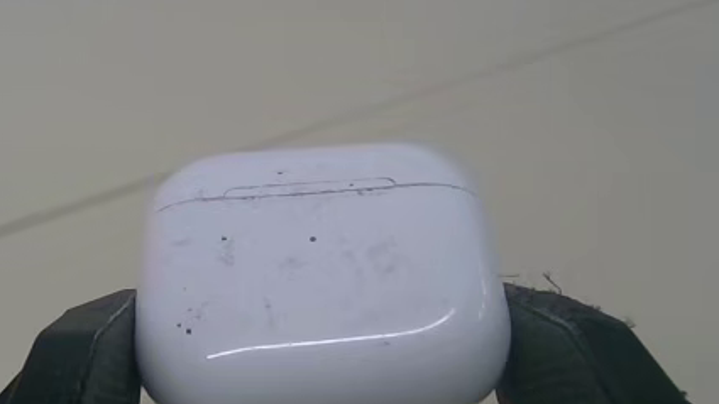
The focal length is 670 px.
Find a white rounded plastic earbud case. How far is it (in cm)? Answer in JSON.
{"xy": [322, 288], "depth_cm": 8.5}
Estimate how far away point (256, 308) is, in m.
0.084
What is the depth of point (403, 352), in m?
0.081
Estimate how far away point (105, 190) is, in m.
0.239
